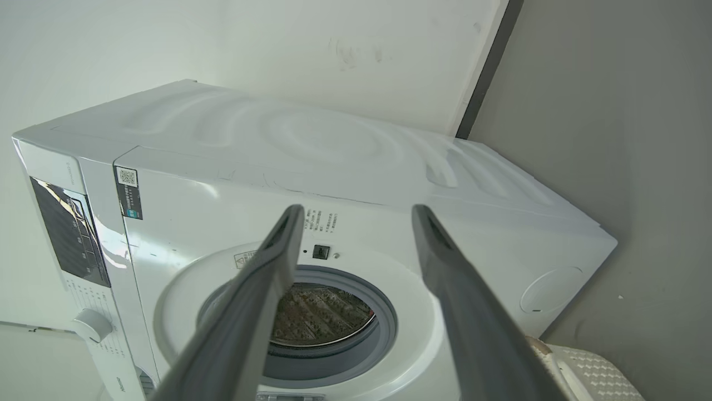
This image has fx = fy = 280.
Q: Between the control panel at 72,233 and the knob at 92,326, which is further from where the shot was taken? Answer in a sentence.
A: Of the knob at 92,326 and the control panel at 72,233, the camera is farther from the knob.
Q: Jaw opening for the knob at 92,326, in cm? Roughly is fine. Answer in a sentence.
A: A gripper closing on the knob at 92,326 needs an opening of about 6 cm.
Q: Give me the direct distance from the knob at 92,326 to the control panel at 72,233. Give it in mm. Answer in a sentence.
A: From the knob at 92,326 to the control panel at 72,233 it is 171 mm.
